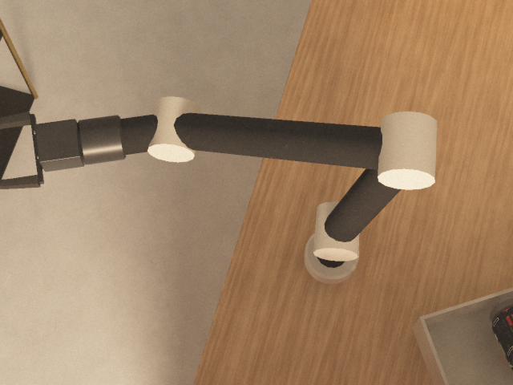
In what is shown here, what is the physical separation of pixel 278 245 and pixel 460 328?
0.309m

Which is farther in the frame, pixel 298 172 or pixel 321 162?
pixel 298 172

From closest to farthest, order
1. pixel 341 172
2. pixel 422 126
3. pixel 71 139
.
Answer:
pixel 422 126 → pixel 71 139 → pixel 341 172

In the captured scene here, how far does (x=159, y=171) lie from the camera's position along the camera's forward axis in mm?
2330

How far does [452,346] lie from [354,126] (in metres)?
0.505

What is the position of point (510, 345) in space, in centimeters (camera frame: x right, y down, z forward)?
(35.7, 21.5, 138.4)

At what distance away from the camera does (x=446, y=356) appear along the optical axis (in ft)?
4.913

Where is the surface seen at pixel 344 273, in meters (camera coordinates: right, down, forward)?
(0.135, 0.124, 1.509)

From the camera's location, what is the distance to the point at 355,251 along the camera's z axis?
4.567 ft

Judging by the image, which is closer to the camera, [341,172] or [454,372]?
[454,372]

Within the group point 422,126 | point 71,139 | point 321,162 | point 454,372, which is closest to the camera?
point 422,126

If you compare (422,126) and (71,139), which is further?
(71,139)

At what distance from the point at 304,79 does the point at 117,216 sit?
2.595ft

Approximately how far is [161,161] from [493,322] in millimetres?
1104

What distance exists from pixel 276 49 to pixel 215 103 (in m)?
0.209

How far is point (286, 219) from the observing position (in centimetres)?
157.5

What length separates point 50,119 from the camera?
7.796 ft

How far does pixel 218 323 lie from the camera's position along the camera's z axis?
4.980 feet

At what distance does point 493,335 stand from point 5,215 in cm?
124.3

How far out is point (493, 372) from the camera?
1489 mm

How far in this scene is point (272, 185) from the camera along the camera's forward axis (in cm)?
159.5

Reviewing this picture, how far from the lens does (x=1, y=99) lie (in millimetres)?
2386

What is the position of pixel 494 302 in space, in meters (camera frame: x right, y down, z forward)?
(0.364, 0.169, 1.507)
